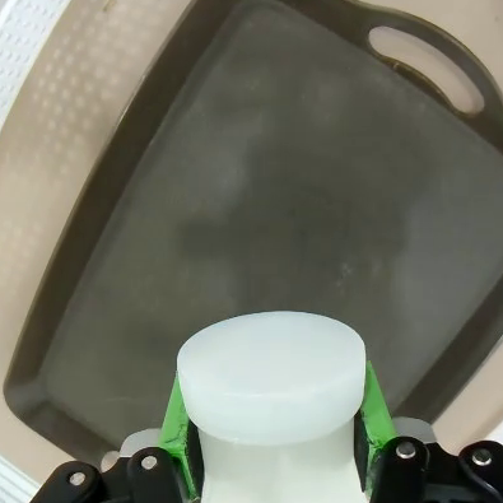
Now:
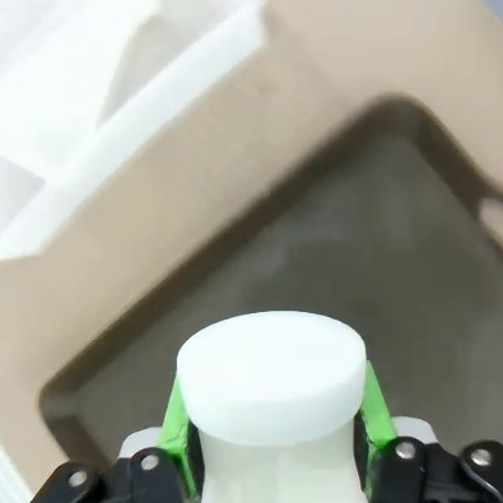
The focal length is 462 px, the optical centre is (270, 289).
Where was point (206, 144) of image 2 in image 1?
[67, 81]
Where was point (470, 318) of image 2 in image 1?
[398, 156]
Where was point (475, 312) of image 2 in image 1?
[401, 147]
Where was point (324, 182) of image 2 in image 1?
[194, 70]
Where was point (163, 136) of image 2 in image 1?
[24, 92]
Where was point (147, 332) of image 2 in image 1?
[78, 290]
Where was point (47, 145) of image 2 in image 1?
out of view
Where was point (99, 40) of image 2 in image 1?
out of view
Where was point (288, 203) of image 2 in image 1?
[164, 104]
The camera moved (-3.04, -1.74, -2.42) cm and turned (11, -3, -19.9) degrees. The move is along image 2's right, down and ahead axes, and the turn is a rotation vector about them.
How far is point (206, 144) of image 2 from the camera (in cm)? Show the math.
Same point in image 1: (67, 81)
Lens distortion: too large to triangulate
Depth by eye ≈ 33.7 cm
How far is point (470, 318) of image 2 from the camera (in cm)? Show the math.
Same point in image 1: (398, 156)
Lens distortion: too large to triangulate
Depth by eye ≈ 30.6 cm
